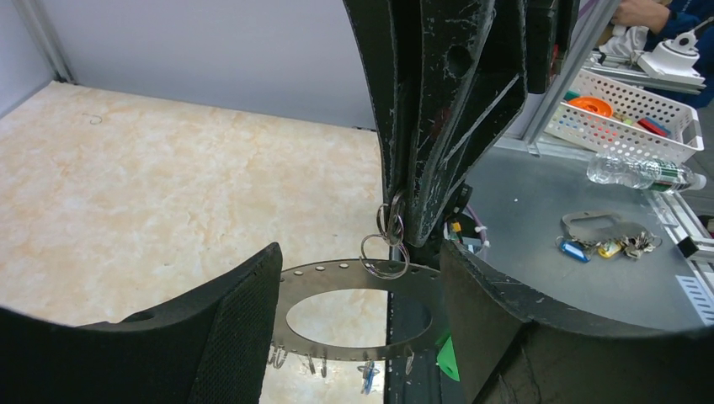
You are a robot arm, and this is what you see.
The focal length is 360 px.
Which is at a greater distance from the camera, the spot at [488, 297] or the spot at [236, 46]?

the spot at [236, 46]

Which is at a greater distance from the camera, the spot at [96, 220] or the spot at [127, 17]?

the spot at [127, 17]

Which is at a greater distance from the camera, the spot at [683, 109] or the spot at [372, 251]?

the spot at [683, 109]

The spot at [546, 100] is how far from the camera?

72.8 cm

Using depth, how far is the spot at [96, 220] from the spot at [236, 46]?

40.7 cm

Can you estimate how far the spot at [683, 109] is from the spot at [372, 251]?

83.3 cm

